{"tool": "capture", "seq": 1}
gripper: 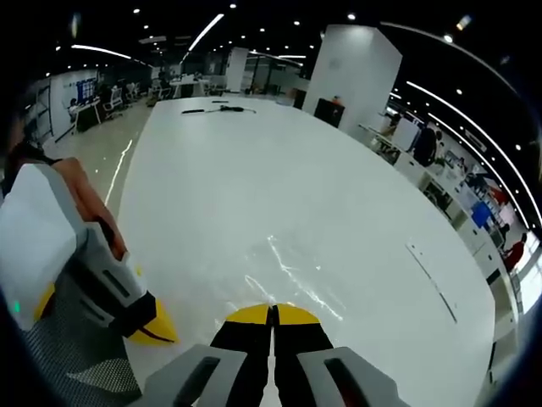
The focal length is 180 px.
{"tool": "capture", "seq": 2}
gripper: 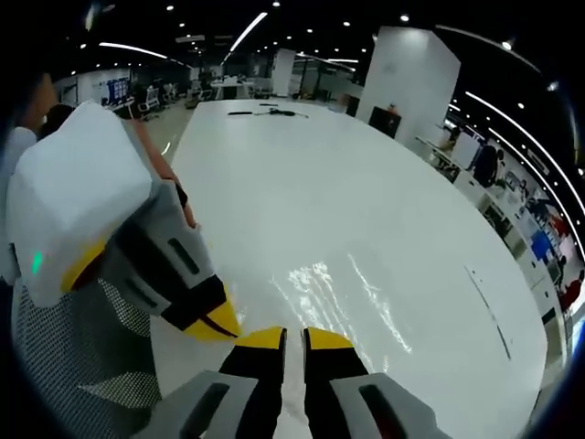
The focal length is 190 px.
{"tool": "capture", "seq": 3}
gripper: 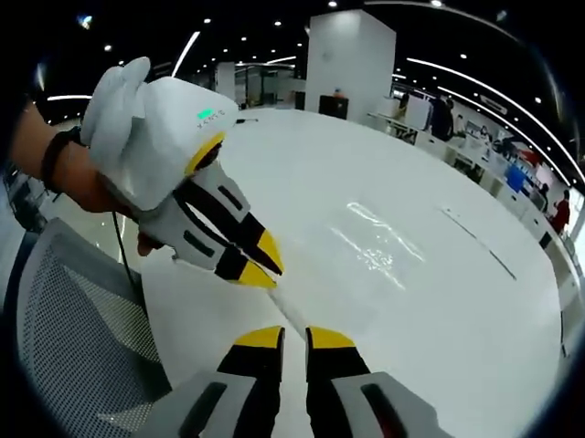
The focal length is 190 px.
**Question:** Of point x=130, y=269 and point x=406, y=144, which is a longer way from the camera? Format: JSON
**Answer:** {"result": "point x=406, y=144"}

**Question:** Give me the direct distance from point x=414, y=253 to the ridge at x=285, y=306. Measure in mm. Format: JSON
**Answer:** {"result_mm": 216}

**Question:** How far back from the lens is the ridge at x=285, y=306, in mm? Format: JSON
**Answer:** {"result_mm": 199}

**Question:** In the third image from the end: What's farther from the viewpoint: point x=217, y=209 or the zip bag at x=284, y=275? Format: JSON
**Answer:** {"result": "point x=217, y=209"}

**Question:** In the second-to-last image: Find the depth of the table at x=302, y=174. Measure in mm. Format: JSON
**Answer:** {"result_mm": 433}

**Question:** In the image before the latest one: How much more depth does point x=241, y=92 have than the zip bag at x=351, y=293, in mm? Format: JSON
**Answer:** {"result_mm": 3337}

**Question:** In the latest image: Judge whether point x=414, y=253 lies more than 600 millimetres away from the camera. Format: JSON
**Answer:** {"result": false}

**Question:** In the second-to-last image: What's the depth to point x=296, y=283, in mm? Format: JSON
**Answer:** {"result_mm": 238}

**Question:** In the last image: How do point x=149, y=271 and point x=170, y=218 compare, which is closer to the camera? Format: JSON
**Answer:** {"result": "point x=170, y=218"}

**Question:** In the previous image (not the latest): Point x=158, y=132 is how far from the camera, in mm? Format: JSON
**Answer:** {"result_mm": 2540}

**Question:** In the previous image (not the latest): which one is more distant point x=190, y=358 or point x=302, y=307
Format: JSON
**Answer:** {"result": "point x=302, y=307"}

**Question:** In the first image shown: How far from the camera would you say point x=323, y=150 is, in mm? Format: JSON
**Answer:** {"result_mm": 668}

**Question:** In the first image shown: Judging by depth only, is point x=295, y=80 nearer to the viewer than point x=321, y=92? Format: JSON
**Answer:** {"result": false}

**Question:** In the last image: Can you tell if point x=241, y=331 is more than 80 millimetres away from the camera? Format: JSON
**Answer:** {"result": true}

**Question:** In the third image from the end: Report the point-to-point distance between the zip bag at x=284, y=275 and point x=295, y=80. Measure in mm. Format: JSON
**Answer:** {"result_mm": 5412}

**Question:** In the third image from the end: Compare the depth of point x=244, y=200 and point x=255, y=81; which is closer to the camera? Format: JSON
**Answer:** {"result": "point x=244, y=200"}

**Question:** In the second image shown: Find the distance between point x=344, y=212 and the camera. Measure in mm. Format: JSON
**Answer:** {"result_mm": 358}

